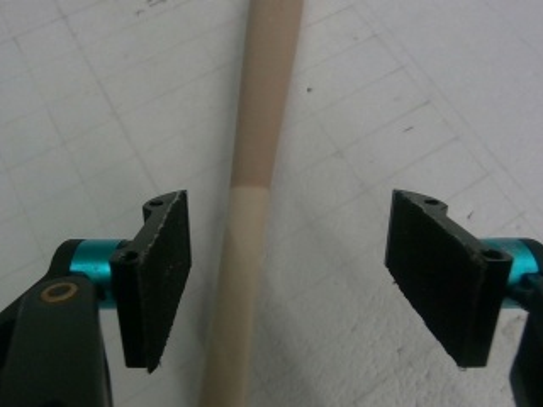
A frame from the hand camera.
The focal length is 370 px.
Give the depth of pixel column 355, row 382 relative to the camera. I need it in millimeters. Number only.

124

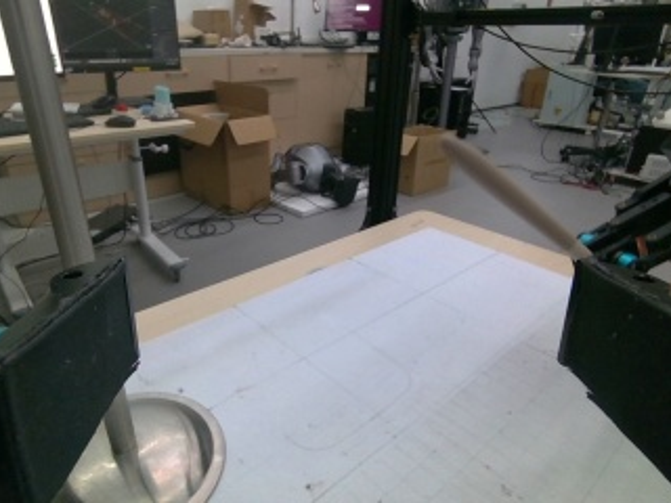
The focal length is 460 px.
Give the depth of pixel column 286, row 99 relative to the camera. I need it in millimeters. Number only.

3379

